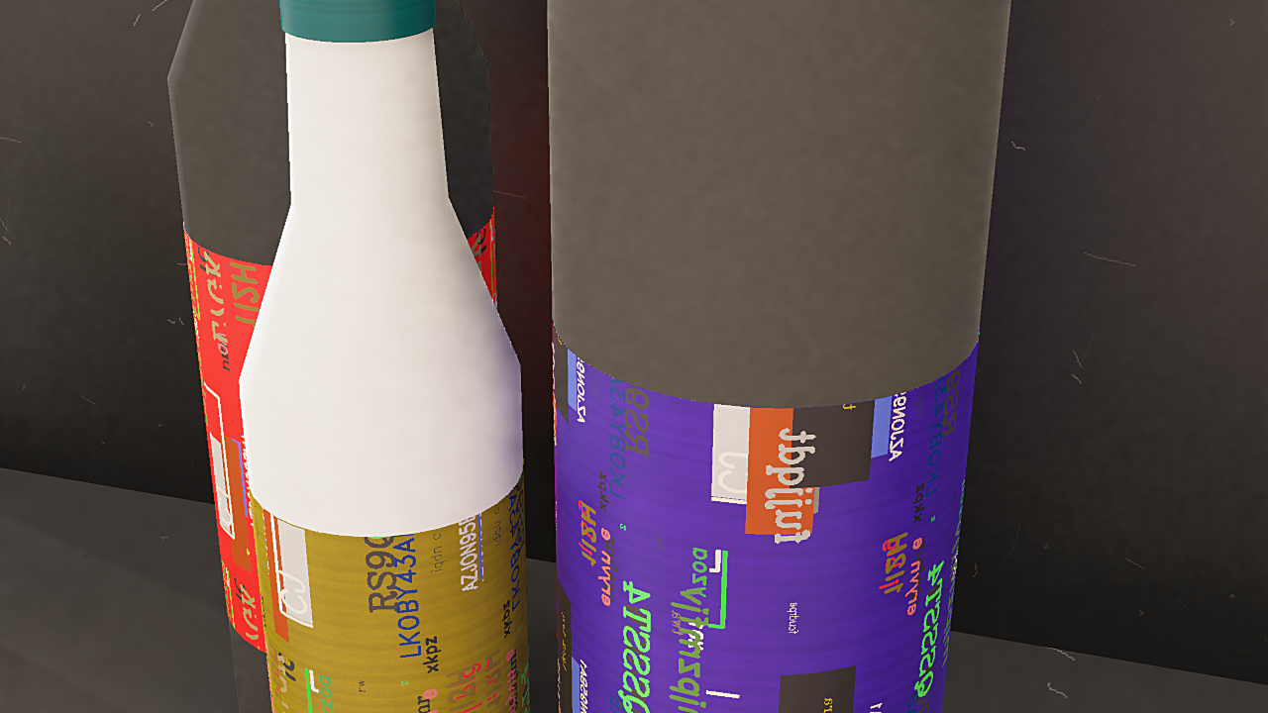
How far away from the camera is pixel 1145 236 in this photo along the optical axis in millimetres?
456

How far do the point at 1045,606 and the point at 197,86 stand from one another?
0.947ft

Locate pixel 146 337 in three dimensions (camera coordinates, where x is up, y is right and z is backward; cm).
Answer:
(0.6, -16.4, -57.1)

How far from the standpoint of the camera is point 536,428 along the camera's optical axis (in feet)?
1.77

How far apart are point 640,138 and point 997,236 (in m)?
0.19

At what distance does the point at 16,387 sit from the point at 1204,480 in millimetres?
396

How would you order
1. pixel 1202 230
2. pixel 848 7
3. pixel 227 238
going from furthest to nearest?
1. pixel 1202 230
2. pixel 227 238
3. pixel 848 7

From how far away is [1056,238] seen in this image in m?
0.46

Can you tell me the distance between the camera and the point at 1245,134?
1.435ft

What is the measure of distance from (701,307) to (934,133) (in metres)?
0.05

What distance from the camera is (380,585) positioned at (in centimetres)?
35.4

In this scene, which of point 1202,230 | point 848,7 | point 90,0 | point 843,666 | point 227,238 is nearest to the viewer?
point 848,7

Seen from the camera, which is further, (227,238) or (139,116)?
(139,116)

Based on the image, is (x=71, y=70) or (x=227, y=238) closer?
(x=227, y=238)

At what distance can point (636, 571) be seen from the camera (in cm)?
33.9

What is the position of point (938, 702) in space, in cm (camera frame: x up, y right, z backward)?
(-7.6, 6.7, -37.3)

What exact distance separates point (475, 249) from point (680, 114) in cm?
12.6

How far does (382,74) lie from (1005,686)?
276mm

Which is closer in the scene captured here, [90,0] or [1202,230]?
[1202,230]

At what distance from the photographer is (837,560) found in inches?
12.99

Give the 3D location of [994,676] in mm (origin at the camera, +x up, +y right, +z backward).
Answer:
(-94, 106, -501)

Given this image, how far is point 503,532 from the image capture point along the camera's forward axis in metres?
0.37

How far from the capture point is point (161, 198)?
21.52 inches
